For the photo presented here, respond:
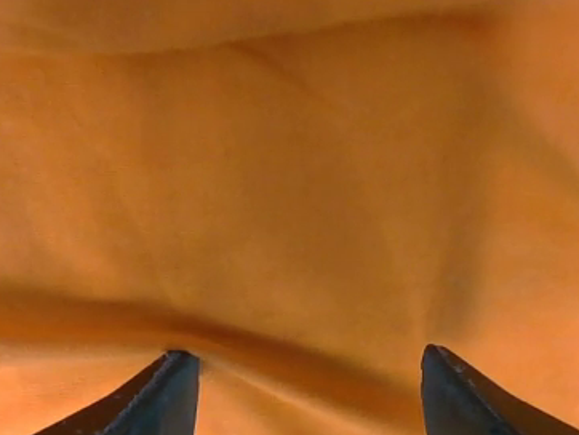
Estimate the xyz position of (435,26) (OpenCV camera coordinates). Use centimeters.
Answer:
(2.8, -3.6, 12.0)

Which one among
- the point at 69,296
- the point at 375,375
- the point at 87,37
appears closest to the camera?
the point at 87,37

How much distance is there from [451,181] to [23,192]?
8.8 cm

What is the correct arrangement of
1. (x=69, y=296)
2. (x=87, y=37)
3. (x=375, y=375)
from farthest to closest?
1. (x=375, y=375)
2. (x=69, y=296)
3. (x=87, y=37)

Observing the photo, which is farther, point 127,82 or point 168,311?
point 168,311

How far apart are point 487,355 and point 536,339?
1.4 cm

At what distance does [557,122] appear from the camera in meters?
0.131

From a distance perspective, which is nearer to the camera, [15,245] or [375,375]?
[15,245]

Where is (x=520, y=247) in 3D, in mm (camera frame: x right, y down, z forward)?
(55, 7, 146)

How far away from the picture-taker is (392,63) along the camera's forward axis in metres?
0.122

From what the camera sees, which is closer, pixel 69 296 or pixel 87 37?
pixel 87 37

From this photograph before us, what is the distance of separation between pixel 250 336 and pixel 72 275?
1.63 inches

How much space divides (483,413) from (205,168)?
2.76 inches

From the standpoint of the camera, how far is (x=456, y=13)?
12.0 cm

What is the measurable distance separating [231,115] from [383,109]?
30 mm

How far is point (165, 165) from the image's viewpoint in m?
0.126

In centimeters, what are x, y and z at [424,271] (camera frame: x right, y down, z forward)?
(3.2, 1.3, 14.5)

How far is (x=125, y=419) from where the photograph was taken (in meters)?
0.097

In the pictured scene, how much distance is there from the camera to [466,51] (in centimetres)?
12.3

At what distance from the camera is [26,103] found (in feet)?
0.392

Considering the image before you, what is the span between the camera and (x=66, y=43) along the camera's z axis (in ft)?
0.377

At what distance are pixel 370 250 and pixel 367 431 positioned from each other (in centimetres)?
5.3

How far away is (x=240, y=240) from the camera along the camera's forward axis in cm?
13.5
